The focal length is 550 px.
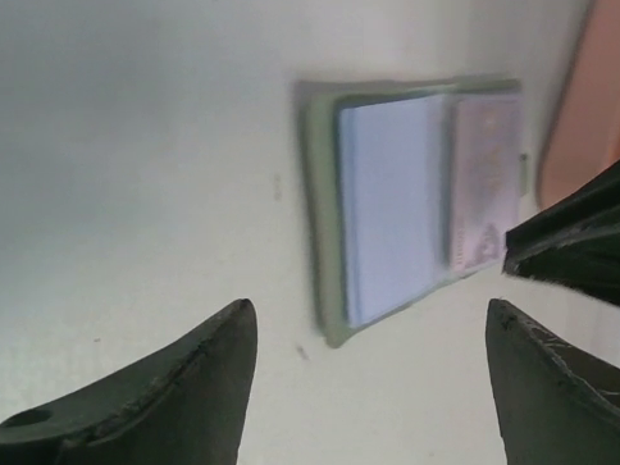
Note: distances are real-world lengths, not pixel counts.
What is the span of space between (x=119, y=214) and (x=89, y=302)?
28 millimetres

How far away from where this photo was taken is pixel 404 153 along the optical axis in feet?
0.80

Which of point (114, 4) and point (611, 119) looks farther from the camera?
point (611, 119)

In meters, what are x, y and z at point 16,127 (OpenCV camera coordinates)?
(-0.075, -0.027, 0.152)

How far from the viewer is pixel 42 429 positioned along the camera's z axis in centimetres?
6.9

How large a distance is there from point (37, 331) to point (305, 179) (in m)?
0.10

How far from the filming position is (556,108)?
1.151ft

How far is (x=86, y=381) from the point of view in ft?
0.57

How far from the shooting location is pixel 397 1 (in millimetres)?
237

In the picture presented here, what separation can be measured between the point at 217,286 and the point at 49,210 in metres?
0.06

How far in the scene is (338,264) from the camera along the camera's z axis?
0.23m

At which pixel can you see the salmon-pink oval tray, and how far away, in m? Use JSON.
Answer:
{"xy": [618, 78], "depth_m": 0.319}

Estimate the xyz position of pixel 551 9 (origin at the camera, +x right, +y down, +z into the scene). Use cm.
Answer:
(14.9, -13.8, 32.7)

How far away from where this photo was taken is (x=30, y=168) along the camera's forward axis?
0.16 metres

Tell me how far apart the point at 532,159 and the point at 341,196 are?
17.2 centimetres

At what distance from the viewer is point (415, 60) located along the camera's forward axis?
0.25 m

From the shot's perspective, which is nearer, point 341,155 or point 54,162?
point 54,162

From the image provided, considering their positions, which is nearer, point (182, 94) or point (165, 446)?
point (165, 446)
